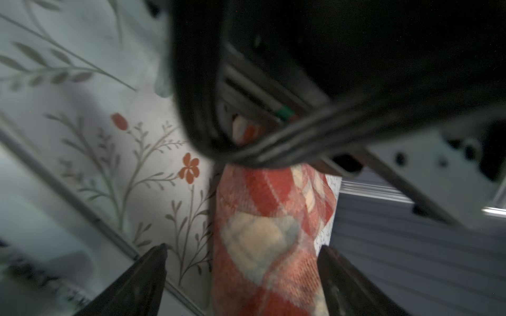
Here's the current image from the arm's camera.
Compute the left/right, up/down and forward/back components of the move to the plaid cloth at [275, 206], in the hand frame. right: 1.6cm / up: 1.3cm / forward: 2.3cm
